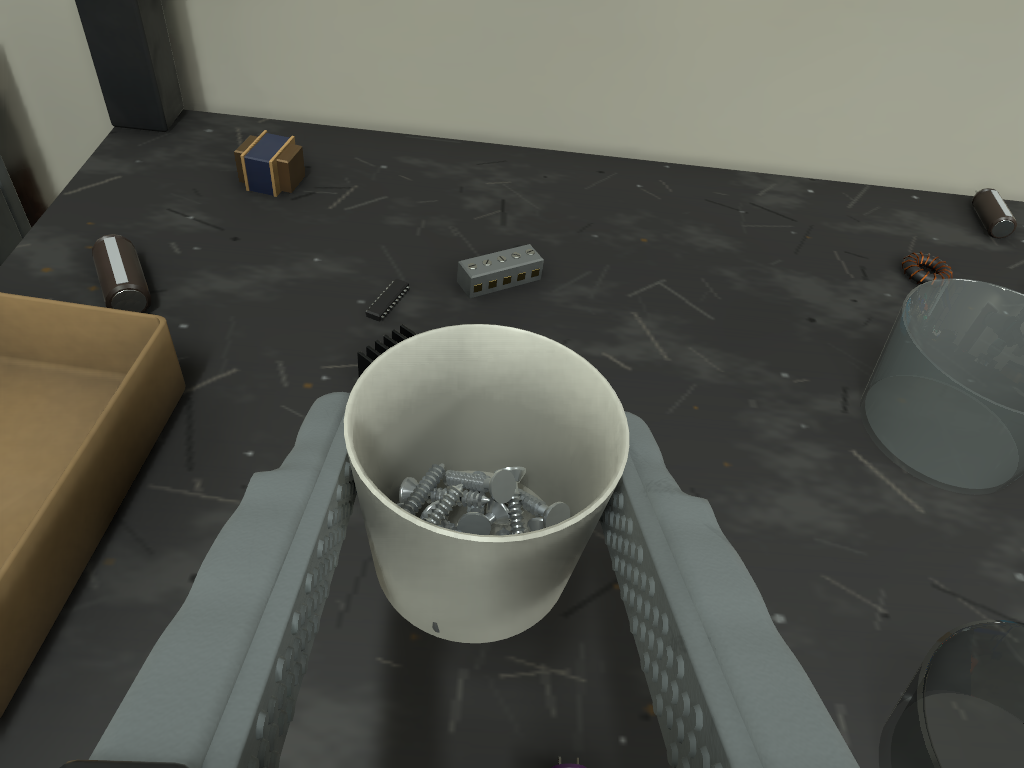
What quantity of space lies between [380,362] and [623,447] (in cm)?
4.9

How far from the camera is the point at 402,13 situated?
0.407 m

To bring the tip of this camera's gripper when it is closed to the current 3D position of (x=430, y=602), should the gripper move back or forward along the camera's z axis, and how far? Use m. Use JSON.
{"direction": "back", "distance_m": 0.026}

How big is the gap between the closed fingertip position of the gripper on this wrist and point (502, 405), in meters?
0.008

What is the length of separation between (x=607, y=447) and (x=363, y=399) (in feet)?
0.157

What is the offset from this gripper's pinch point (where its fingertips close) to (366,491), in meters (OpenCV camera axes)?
(-0.017, 0.006, -0.041)

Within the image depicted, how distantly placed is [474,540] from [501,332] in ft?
0.166

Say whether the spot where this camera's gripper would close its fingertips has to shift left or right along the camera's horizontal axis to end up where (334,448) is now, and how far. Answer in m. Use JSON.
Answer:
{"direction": "left", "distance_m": 0.025}

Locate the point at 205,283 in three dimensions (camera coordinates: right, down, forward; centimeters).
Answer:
(-13.3, -4.4, 32.6)

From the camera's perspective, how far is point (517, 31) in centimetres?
41.2

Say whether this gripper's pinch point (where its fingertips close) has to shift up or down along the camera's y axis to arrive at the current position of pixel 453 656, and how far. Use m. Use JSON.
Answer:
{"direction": "down", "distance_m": 0.069}

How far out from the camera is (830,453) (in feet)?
0.971

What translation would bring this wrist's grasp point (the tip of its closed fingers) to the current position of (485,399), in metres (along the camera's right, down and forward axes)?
(0.001, -0.008, -0.001)

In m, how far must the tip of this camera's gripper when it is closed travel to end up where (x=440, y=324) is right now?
0.163

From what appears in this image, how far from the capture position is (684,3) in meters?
0.400

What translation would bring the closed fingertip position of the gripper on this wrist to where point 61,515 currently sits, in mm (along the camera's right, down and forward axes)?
(-120, 25, 44)

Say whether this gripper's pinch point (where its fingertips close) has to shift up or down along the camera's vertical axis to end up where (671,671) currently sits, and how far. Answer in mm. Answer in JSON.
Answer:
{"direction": "down", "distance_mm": 27}

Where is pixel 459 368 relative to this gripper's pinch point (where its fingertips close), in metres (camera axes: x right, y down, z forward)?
(-0.004, -0.015, -0.007)

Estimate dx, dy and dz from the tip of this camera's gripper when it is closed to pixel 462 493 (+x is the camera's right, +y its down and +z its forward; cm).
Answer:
(-0.4, 1.2, -0.5)

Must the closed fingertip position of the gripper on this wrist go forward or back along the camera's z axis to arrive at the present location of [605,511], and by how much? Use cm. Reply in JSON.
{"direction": "back", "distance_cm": 2.1}
